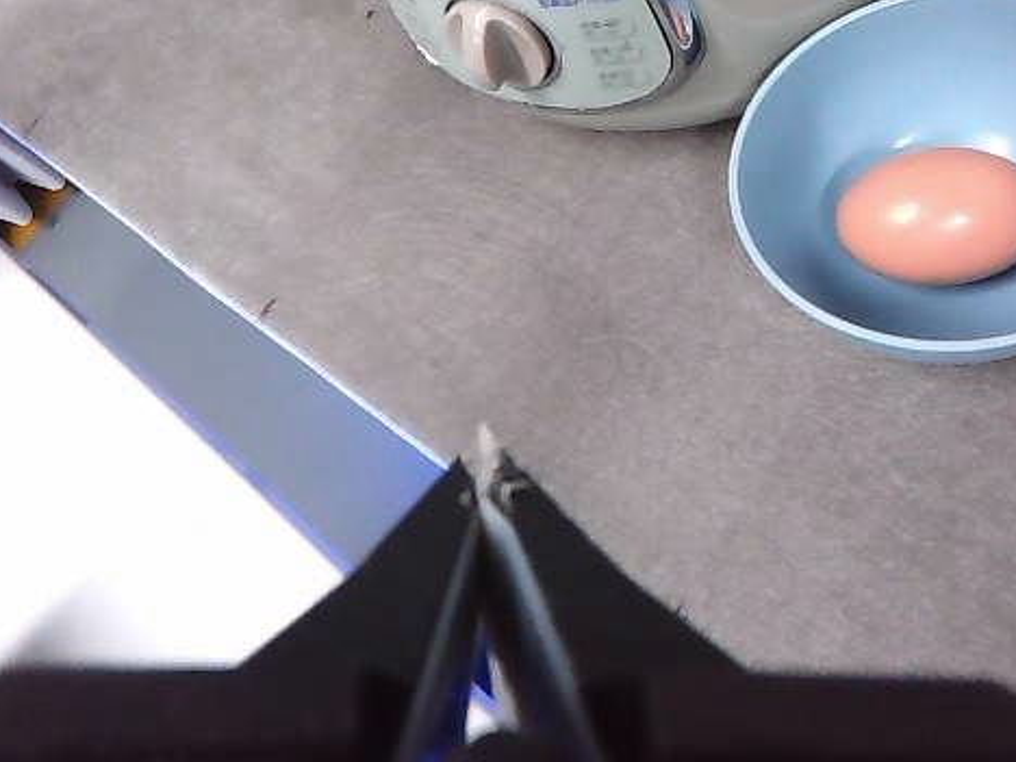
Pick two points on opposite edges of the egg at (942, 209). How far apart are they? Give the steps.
Real size ≈ 4.2 cm
Opposite edges: (942, 148), (942, 283)
Size in the image = 283 − 148 = 135 px
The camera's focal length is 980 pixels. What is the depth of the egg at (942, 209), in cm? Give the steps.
Distance from the camera = focal length × real size / size in the image = 980 × 4.2 / 135 = 30.5 cm
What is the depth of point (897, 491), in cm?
30.1
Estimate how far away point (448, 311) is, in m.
0.391
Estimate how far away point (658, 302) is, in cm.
35.7
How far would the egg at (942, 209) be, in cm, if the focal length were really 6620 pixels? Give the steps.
Distance from the camera = focal length × real size / size in the image = 6620 × 4.2 / 135 = 206.0 cm
